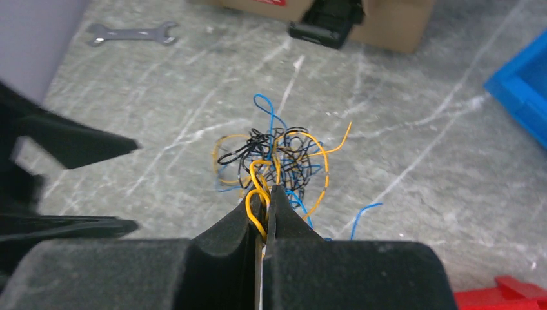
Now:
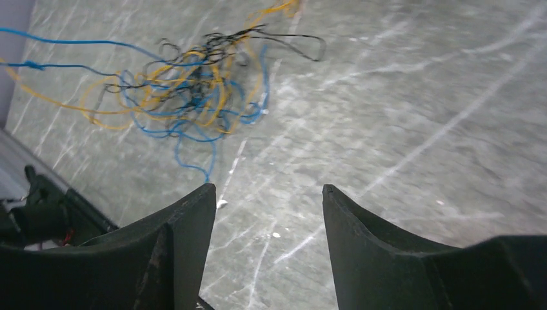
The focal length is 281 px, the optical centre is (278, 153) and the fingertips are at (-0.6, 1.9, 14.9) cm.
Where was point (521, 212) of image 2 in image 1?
[458, 238]
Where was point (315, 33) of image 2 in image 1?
[299, 108]
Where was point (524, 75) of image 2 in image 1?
[446, 140]
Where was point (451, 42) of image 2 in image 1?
[397, 117]
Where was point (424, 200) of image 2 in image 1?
[389, 233]
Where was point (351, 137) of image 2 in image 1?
[331, 186]
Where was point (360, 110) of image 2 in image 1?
[336, 166]
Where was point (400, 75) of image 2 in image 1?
[363, 140]
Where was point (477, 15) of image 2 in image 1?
[411, 99]
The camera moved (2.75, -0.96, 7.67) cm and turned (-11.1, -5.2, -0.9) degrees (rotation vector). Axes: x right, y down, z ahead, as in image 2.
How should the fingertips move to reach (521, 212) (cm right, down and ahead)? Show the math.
Match in image 1: (458, 238)
Lens distortion: small
Corrected for the turn = (458, 238) rotated by (11.1, 5.2, 0.9) degrees = (487, 188)
Parallax in x = 487 − 521 = -34 px
Pixels from centre = 487 − 278 = 209 px
Depth = (focal length × move right − pixels from centre × move ahead) ÷ parallax = (281 × 2.75 − 209 × 7.67) ÷ (-34) = (772.75 − 1603.03) ÷ (-34) = -830.28 ÷ (-34) = 24.4 cm
Right of the camera ≈ 21.4 cm
Down from the camera ≈ 5.1 cm
Offset = (right, down, depth) − fingertips = (21.4, 5.1, 24.4) − (-0.6, 1.9, 14.9) = (22.0, 3.2, 9.5) cm
Between the fingers? no
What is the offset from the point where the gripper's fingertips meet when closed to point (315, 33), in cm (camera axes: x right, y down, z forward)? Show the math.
Match in image 1: (299, 108)
Lens distortion: small, but there's too little parallax to triangulate reliably
Depth by eye ≈ 30.1 cm
Right of the camera ≈ 3.9 cm
Down from the camera ≈ -13.0 cm
Offset = (right, down, depth) − fingertips = (3.9, -13.0, 30.1) − (-0.6, 1.9, 14.9) = (4.5, -14.9, 15.2) cm
Between the fingers? no
